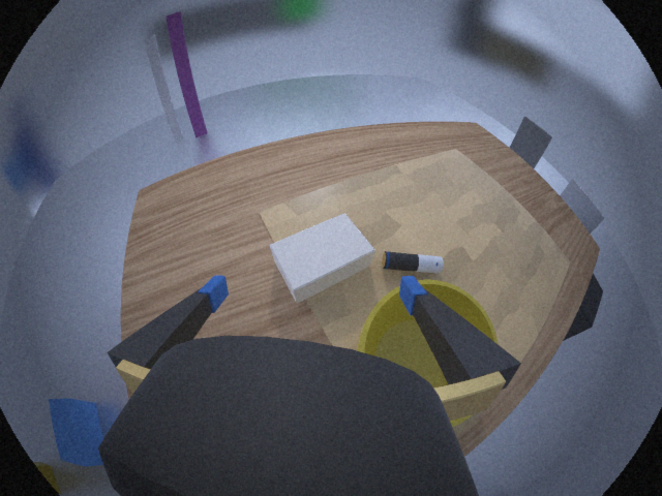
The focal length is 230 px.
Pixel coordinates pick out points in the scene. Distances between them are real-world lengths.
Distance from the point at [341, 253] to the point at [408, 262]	0.070 meters
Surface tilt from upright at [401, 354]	90 deg
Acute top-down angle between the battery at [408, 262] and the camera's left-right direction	5 deg
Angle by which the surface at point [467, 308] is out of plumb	6 deg
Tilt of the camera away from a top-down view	34 deg
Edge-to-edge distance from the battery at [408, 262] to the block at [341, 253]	0.013 meters
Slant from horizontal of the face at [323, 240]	0 deg
